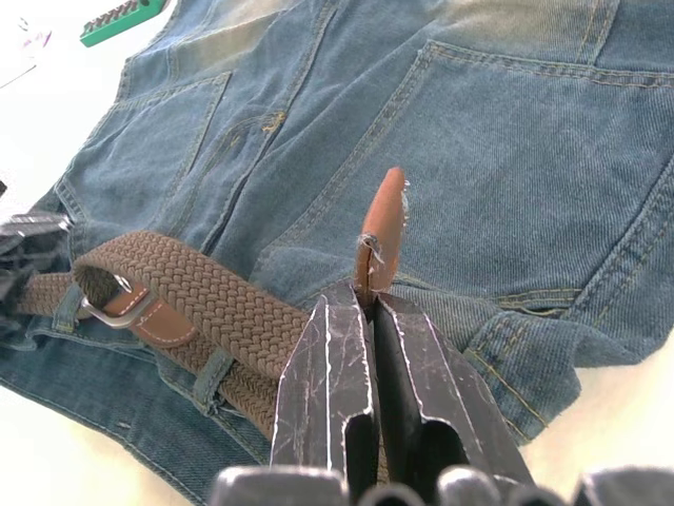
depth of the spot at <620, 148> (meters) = 0.170
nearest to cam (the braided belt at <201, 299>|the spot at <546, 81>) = braided belt at <201, 299>
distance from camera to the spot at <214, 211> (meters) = 0.250
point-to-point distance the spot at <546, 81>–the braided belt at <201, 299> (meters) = 0.192
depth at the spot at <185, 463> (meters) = 0.170
